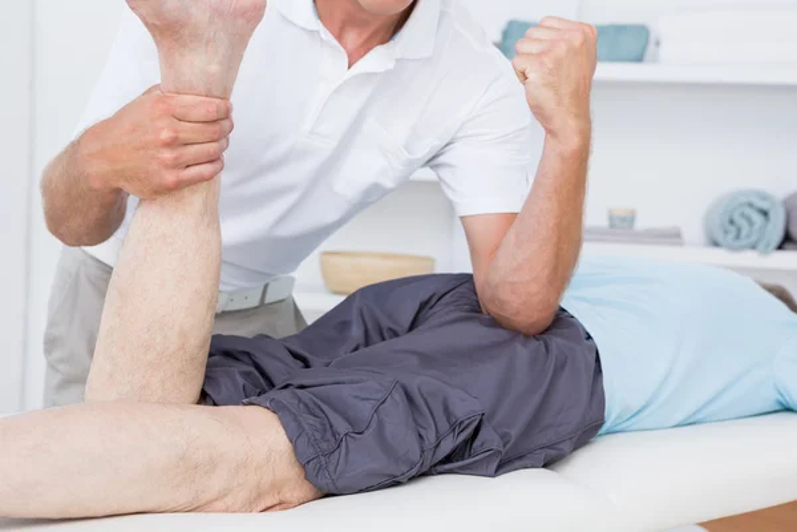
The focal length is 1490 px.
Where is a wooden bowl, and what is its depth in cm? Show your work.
Pixel: (369, 269)
Endpoints: (322, 273), (433, 264)
Size in pixels = √((433 − 322)² + (273 − 264)²) = 111 px
Real size ≈ 23.9 cm
Distance = focal length × real size ÷ size in pixels = 1490 × 23.9 ÷ 111 = 320.8 cm
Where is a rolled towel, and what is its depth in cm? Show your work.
Pixel: (747, 221)
Endpoints: (706, 221), (785, 222)
Size in pixels = √((785 − 706)² + (222 − 221)²) = 79 px
Real size ≈ 16.6 cm
Distance = focal length × real size ÷ size in pixels = 1490 × 16.6 ÷ 79 = 313.1 cm
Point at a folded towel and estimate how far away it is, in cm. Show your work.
Pixel: (607, 40)
Endpoints: (504, 36), (647, 43)
Size in pixels = √((647 − 504)² + (43 − 36)²) = 143 px
Real size ≈ 30.5 cm
Distance = focal length × real size ÷ size in pixels = 1490 × 30.5 ÷ 143 = 317.8 cm
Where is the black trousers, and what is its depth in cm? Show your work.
Pixel: (416, 387)
Endpoints: (205, 383), (603, 395)
Size in pixels = √((603 − 205)² + (395 − 383)²) = 398 px
Real size ≈ 51.9 cm
Distance = focal length × real size ÷ size in pixels = 1490 × 51.9 ÷ 398 = 194.3 cm
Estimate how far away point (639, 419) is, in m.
2.095
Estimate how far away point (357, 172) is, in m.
2.247
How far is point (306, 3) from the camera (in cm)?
213.6
